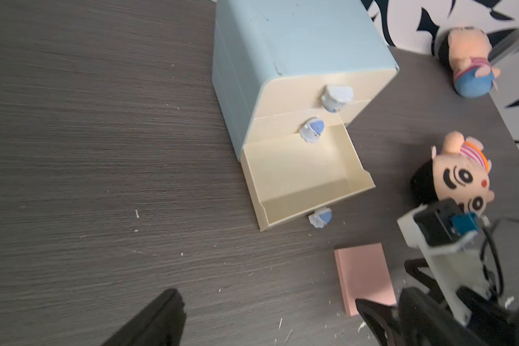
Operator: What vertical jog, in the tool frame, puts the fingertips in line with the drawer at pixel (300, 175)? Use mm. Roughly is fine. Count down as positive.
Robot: 72
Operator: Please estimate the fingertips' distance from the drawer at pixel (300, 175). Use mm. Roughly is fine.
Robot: 252
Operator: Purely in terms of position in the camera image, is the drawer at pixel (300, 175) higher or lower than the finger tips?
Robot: higher
